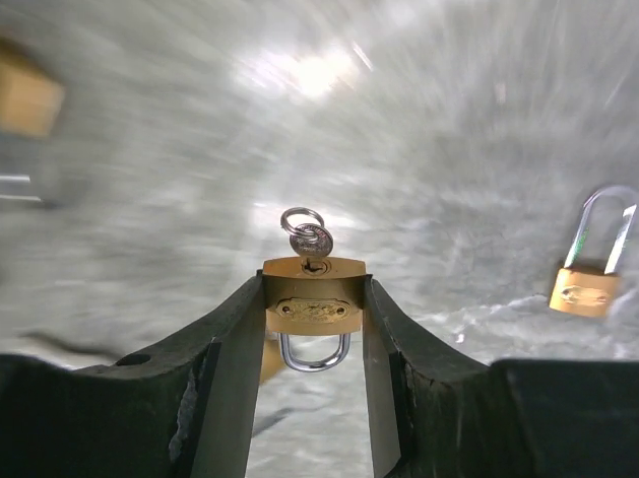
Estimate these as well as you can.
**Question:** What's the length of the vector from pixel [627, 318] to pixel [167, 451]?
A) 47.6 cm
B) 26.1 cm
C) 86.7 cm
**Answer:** B) 26.1 cm

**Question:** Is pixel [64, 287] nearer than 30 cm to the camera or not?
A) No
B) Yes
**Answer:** A) No

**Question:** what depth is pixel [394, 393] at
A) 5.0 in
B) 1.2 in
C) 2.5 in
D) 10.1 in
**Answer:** C) 2.5 in

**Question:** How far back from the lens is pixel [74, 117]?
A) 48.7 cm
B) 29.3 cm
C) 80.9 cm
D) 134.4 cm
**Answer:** B) 29.3 cm

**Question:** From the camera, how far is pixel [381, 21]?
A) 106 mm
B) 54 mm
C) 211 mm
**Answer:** C) 211 mm

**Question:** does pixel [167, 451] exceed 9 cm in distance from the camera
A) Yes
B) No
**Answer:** B) No

